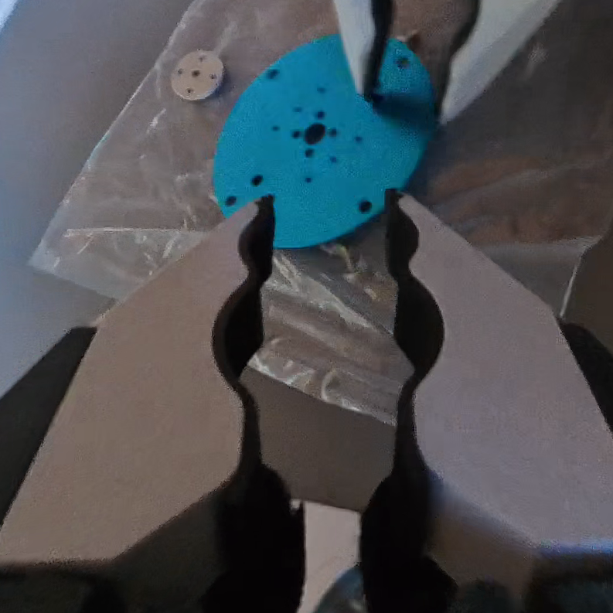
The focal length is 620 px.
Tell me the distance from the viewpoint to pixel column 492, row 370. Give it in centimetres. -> 8.6
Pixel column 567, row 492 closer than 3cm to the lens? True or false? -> False
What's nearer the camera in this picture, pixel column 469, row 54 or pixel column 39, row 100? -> pixel column 469, row 54
